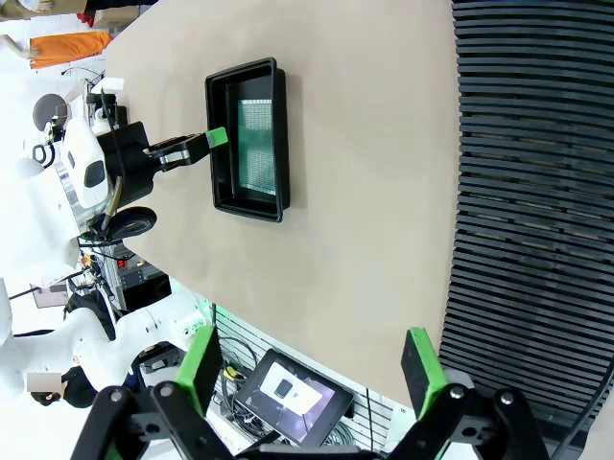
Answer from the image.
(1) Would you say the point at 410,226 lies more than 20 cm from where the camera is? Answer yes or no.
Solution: yes
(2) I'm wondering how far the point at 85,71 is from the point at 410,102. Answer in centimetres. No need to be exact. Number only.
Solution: 356
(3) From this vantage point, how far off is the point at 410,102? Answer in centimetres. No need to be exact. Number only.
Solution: 28
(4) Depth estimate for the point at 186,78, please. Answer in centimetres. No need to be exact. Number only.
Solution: 50
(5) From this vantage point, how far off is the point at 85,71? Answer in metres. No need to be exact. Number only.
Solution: 2.57
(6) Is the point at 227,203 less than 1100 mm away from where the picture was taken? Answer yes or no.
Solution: yes
